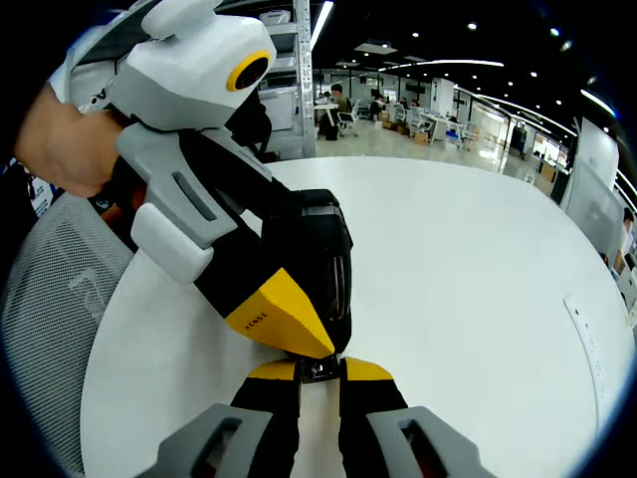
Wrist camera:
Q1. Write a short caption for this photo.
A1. A hand-held gripper device meets your gripper over a white table in an office.

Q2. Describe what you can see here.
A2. A person's arm is behind a white, grey, black and yellow device whose tip is at your black and yellow gripper jaws, above a white table in a large office with desks, chairs and people in the background.

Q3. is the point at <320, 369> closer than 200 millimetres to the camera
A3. yes

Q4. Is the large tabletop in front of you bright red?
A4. No, the tabletop is white.

